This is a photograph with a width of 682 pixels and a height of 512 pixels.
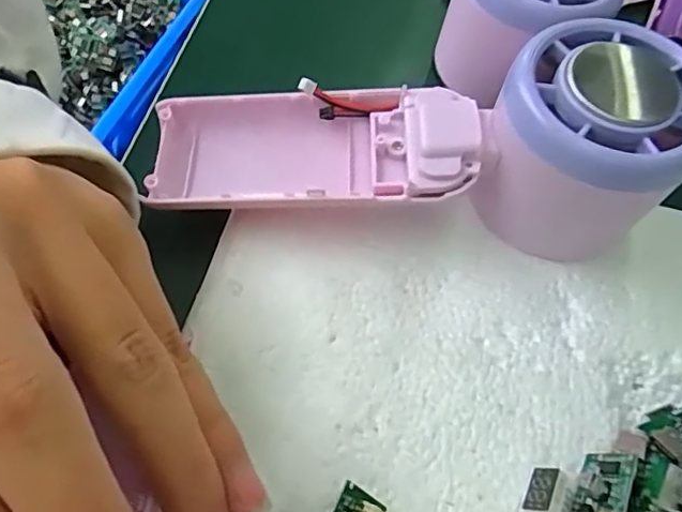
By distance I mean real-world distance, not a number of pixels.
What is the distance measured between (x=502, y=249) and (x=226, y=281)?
92 millimetres

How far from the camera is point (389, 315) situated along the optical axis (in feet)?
0.64

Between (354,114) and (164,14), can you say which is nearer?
(354,114)

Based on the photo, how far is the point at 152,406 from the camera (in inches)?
5.06

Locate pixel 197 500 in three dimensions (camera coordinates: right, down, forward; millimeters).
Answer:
(-31, 53, 134)

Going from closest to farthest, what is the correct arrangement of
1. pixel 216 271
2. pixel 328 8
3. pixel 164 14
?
pixel 216 271, pixel 328 8, pixel 164 14

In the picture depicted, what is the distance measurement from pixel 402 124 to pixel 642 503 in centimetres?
12.6

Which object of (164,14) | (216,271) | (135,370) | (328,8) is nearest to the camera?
(135,370)

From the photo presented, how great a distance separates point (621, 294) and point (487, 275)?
4.2 centimetres

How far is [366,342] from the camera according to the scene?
0.19 m

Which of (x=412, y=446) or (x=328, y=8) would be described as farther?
(x=328, y=8)

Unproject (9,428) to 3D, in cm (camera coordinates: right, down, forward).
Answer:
(-5.6, 2.9, 10.0)

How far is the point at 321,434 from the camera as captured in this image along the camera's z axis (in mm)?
174

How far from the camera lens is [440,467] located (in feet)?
0.57

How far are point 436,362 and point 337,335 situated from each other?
3.0 cm

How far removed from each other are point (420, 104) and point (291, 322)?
3.16 inches

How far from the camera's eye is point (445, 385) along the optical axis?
0.18 m

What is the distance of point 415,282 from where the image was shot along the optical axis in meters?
0.20

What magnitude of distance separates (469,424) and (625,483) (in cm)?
4.0

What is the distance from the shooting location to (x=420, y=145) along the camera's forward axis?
0.605ft

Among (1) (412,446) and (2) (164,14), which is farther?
(2) (164,14)

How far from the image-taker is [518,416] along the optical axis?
0.604 feet

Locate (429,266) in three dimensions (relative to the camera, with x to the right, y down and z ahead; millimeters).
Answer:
(29, 3, 204)
